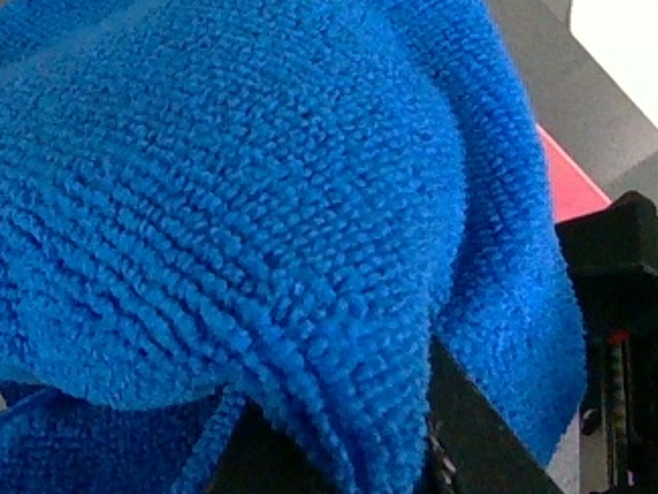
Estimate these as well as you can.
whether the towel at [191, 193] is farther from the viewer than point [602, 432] No.
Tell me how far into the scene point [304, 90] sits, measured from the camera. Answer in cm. Looks like 9.3 cm.
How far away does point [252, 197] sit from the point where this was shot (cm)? The camera is 8.0 cm from point [252, 197].
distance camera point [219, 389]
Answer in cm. About 7.7 cm from the camera.
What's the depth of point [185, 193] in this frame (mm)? It's about 81 mm away.
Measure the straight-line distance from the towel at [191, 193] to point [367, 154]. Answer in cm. Somewhere around 2.0 cm.
